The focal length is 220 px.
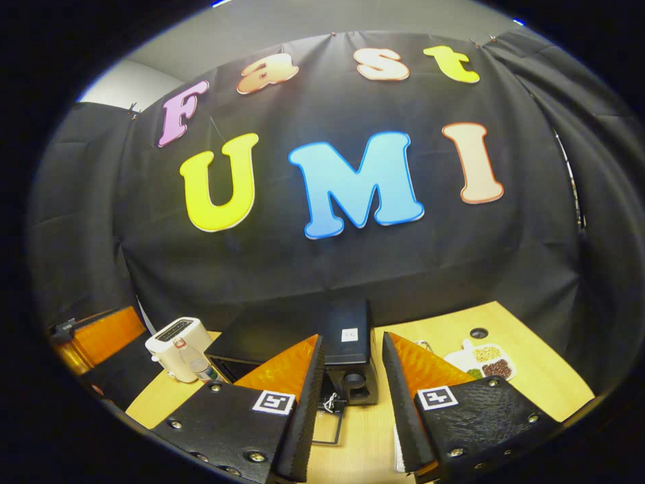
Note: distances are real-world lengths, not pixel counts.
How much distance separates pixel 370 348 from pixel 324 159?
53.9cm

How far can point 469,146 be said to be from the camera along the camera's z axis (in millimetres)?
493

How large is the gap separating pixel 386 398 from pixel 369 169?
25.84 inches

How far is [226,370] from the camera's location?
1.182ft

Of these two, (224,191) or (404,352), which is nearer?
(404,352)

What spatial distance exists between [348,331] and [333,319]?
0.060m

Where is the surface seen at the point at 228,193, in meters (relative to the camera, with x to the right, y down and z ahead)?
(-0.295, -0.169, 0.612)

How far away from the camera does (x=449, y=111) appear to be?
483mm

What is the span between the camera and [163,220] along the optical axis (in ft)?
2.137

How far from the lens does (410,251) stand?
0.584m

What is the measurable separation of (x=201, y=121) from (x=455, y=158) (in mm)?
870

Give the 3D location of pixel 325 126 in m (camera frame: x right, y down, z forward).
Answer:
(-0.002, -0.384, 0.556)

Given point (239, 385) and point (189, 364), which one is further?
point (189, 364)

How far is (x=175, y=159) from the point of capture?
24.24 inches

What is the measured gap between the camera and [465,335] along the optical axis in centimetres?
44.5

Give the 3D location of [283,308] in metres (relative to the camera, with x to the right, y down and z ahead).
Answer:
(-0.104, 0.191, 0.528)

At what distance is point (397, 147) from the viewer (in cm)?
53.9

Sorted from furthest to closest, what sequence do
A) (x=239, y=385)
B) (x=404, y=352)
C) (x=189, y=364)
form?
(x=189, y=364)
(x=404, y=352)
(x=239, y=385)

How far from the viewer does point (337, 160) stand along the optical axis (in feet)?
1.872

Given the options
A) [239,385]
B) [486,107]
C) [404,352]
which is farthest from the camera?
[486,107]

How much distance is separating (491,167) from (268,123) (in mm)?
720

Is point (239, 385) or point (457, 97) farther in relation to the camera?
point (457, 97)

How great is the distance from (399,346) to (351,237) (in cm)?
50.4
